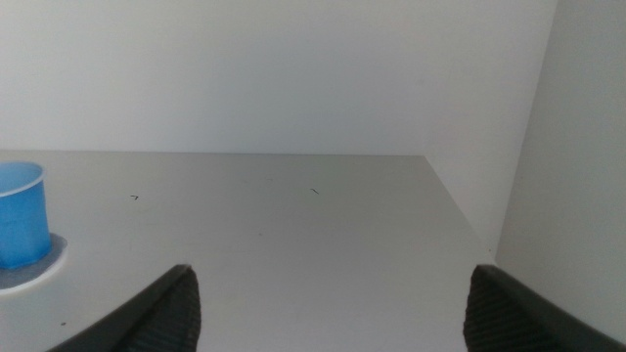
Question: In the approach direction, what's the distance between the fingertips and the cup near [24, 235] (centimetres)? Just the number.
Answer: 24.5

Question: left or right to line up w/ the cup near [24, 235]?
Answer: left

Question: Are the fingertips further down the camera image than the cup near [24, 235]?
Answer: yes

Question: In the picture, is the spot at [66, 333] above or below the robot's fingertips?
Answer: below

